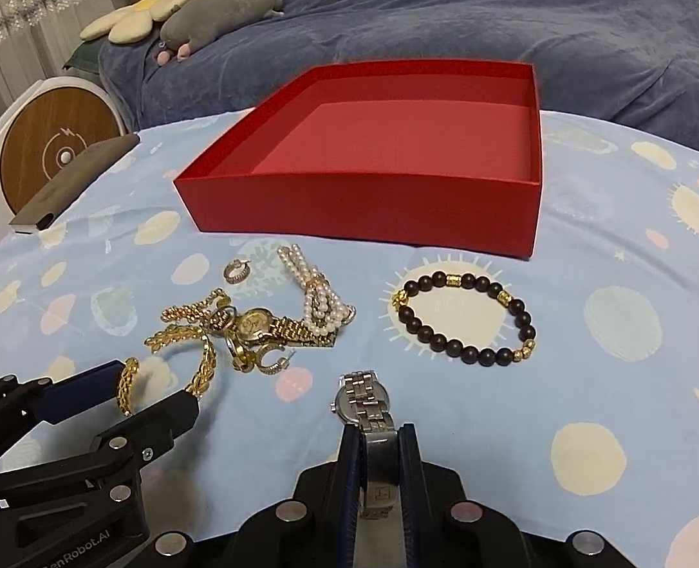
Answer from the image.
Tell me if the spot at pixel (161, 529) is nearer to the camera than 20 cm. Yes.
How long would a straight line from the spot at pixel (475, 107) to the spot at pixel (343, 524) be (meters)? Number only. 0.391
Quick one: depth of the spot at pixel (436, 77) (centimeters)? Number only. 36.7
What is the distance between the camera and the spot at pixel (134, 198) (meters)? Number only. 0.376
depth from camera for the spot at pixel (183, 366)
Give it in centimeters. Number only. 20.6
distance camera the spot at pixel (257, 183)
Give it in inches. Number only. 9.4
